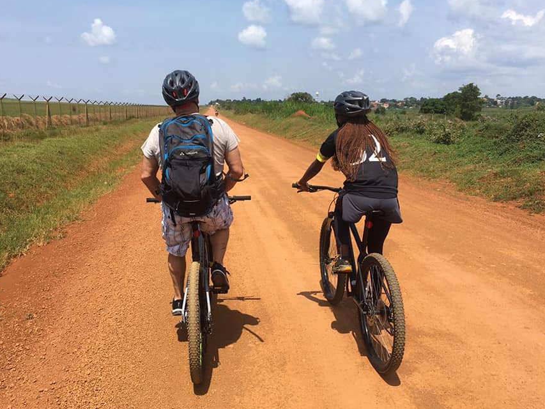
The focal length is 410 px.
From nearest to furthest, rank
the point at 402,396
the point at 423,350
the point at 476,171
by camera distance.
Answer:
the point at 402,396 < the point at 423,350 < the point at 476,171

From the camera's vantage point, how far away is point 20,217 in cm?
699

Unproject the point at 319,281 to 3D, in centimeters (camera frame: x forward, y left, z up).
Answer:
(458, -51, -85)

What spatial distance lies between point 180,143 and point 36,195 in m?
7.16

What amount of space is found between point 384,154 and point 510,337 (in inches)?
73.7

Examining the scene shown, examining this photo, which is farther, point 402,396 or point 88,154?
point 88,154

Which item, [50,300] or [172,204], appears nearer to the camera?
[172,204]

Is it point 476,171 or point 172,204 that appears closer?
point 172,204

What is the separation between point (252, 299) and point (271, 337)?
2.30 ft

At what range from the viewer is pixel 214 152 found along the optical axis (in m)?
2.88

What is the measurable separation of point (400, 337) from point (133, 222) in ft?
16.9

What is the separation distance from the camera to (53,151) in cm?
1217

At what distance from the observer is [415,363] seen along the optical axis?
3.12m

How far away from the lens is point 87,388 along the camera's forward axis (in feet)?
9.25

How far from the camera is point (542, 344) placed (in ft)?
11.0

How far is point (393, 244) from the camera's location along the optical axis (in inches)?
222

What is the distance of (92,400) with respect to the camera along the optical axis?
2.71m

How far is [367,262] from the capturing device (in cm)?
315

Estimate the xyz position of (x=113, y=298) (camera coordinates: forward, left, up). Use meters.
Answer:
(4.10, 1.59, -0.94)

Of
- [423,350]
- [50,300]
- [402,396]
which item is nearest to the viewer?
[402,396]

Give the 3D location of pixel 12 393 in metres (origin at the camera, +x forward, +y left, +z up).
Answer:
(2.74, 1.75, -1.28)

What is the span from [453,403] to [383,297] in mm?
783

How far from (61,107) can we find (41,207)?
20.5 meters
